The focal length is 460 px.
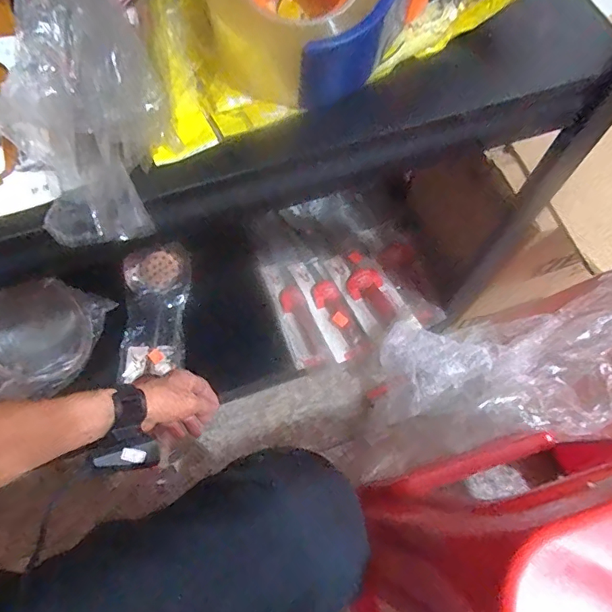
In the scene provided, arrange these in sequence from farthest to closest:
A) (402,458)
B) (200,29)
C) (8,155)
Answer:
(402,458) > (200,29) > (8,155)

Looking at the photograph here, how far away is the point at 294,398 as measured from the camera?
783mm

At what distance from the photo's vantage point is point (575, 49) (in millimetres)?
389

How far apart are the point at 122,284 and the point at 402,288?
1.534ft

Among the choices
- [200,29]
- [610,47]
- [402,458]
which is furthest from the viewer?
[402,458]

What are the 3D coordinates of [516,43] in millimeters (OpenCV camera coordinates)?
(173, -216, 393)

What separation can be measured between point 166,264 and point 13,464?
0.453m

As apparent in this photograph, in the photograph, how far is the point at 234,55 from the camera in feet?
1.029

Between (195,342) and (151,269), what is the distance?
0.147 meters

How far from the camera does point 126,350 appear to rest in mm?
741

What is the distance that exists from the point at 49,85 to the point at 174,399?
35.0 centimetres

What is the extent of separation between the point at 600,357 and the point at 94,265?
2.774 feet

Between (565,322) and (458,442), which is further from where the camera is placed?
(565,322)

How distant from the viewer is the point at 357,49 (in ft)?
1.051

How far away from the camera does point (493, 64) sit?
404 mm

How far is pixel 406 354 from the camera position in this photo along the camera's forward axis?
0.678 metres

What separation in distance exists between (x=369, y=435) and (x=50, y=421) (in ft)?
1.488

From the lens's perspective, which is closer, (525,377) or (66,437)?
(66,437)

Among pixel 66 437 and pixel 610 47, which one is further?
pixel 66 437

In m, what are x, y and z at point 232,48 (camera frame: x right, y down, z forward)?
(-0.048, -0.169, 0.309)

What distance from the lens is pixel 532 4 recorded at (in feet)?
1.221

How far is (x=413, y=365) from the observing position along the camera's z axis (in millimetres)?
670

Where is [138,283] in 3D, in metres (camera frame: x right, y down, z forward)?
(-0.283, -0.037, 0.779)
